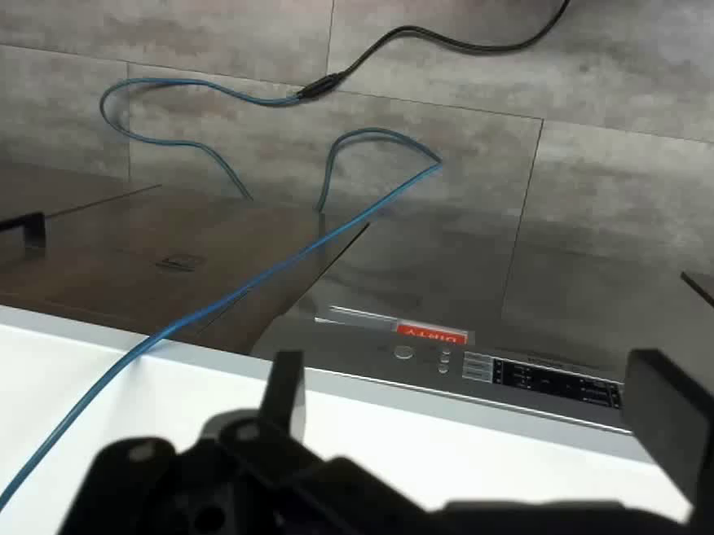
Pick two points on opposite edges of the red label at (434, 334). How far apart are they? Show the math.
Actual size ≈ 7.9 cm
Edge pixels: (397, 327), (466, 340)
Size in the image = sqrt((466 - 397)^2 + (340 - 327)^2) = 70 px
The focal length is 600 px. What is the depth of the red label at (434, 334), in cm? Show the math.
Depth = focal length * actual size / size in the image = 600 * 7.9 / 70 = 67.7 cm
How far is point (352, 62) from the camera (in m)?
1.242
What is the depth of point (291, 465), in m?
0.103
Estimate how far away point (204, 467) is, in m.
0.113
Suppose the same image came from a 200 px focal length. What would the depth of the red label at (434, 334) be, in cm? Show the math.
Depth = focal length * actual size / size in the image = 200 * 7.9 / 70 = 22.6 cm
